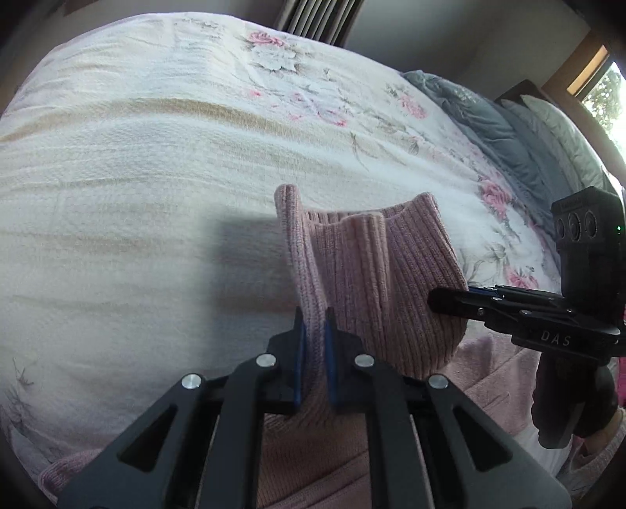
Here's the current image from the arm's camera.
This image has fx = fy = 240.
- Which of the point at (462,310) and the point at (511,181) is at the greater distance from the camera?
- The point at (511,181)
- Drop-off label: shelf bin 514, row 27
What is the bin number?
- Bin 514
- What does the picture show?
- A dark gripper's jaws hold a pink ribbed knit garment over a bed with a white floral cover, with a second gripper at the right also at the knit.
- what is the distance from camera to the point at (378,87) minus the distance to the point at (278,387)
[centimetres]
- 40.9cm
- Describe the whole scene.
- A pink ribbed knit garment lies on a bed with a white, floral-patterned cover, and the gripper in the foreground has its jaws at the ribbed part. Another black hand-held gripper marked "DAS" reaches in from the right. Behind are blue-grey bedding, pillows and a wood-framed window.
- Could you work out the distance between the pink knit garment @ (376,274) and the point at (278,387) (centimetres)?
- 8.4cm
